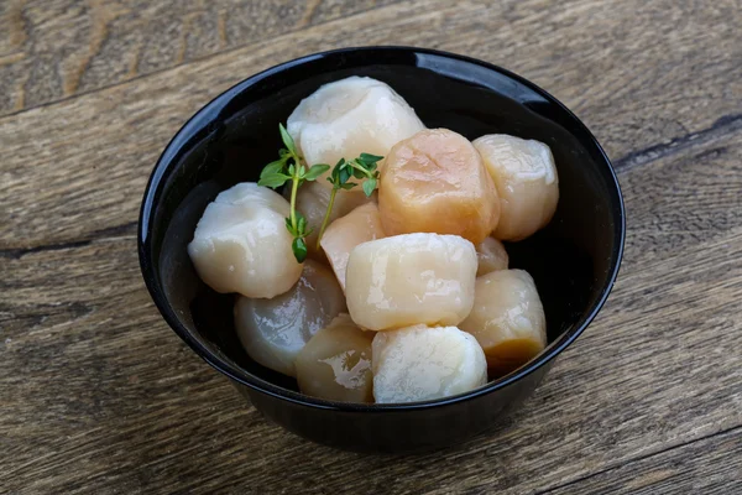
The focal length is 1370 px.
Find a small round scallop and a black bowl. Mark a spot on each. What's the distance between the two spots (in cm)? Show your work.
Small round scallop: pixel (350, 121), depth ≈ 38.0 cm
Black bowl: pixel (439, 103), depth ≈ 41.2 cm
Offset in the image plane ≈ 2.8 cm
Depth offset = 41.2 - 38.0 = 3.2 cm
Distance = sqrt(offset in the image plane^2 + depth offset^2) = sqrt(2.8^2 + 3.2^2) = 4.3 cm
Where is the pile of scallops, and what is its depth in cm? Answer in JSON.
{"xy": [385, 255], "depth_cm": 34.9}
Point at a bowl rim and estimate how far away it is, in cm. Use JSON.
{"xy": [353, 406], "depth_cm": 33.4}
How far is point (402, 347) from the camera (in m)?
0.348
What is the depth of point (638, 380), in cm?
40.6
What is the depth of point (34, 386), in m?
0.417
